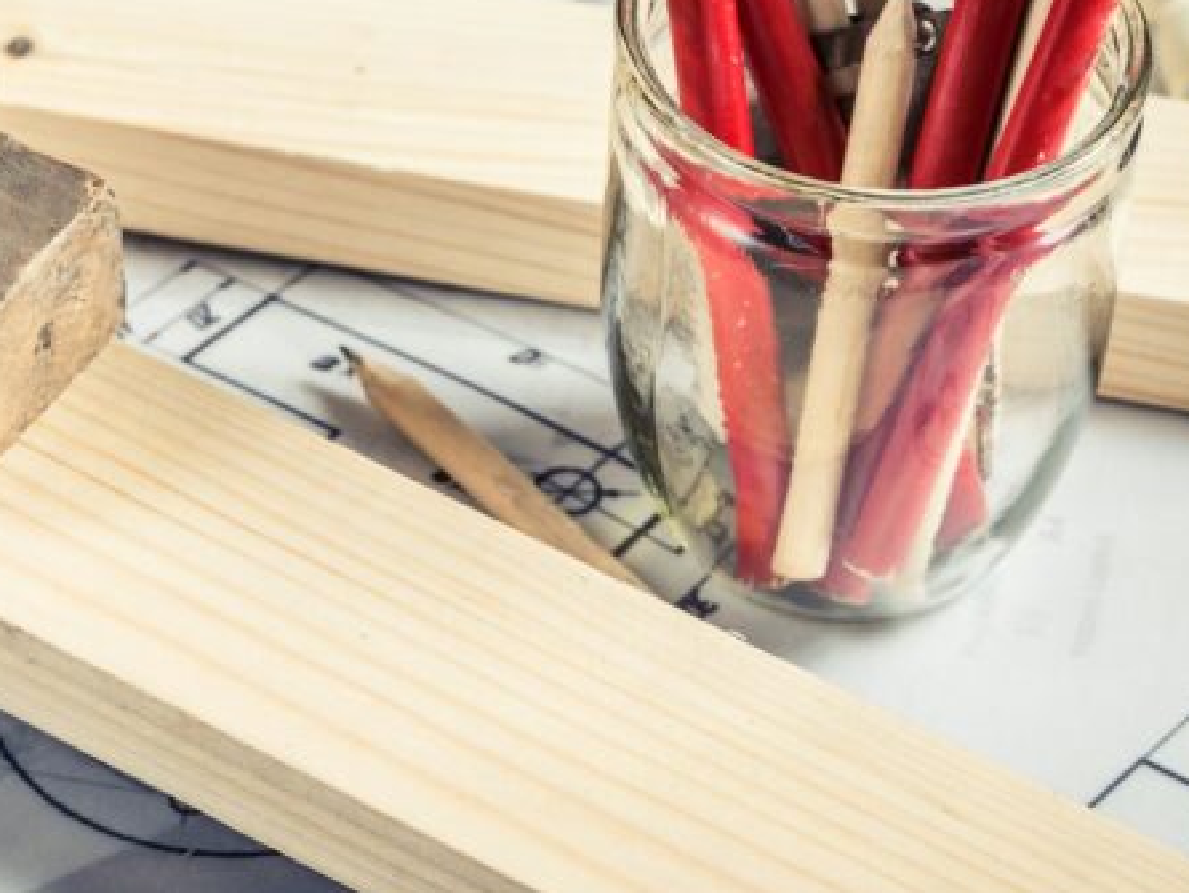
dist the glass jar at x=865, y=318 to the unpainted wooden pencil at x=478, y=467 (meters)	0.087
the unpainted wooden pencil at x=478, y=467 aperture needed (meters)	0.009
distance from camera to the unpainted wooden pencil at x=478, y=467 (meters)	0.724
